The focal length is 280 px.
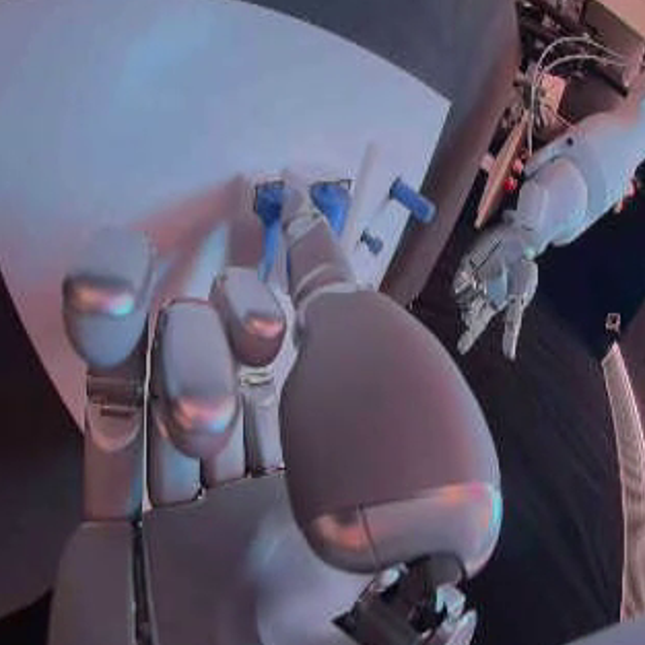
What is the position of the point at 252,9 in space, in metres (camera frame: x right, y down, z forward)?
(-0.026, -0.106, 0.085)

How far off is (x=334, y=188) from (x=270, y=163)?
1.63 inches

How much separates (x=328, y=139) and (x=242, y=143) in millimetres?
67

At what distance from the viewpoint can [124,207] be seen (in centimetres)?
9.0

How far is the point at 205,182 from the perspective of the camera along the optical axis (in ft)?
0.377

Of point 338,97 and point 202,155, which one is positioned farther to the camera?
point 338,97

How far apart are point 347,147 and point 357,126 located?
15 mm

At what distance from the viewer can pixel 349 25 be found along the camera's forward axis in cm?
12.6

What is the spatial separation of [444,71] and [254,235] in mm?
253

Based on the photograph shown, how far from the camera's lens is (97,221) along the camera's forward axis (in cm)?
8.3

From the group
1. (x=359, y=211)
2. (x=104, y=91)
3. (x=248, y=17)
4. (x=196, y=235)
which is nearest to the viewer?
(x=104, y=91)

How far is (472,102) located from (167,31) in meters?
0.444

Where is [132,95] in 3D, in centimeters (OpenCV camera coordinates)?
(-6.6, -6.6, 7.0)

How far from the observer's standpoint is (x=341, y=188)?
6.47 inches

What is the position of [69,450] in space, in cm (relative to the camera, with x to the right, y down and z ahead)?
(-15.4, 6.7, 11.8)

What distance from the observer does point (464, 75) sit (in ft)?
0.905

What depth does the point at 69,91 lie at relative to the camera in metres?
0.052

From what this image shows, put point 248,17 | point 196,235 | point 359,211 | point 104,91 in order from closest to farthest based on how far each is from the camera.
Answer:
point 104,91 → point 248,17 → point 196,235 → point 359,211

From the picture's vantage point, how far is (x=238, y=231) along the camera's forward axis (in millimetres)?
146

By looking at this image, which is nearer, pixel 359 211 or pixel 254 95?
pixel 254 95

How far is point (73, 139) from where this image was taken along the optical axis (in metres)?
0.060

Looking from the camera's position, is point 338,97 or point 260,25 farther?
point 338,97

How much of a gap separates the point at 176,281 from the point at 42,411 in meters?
0.096
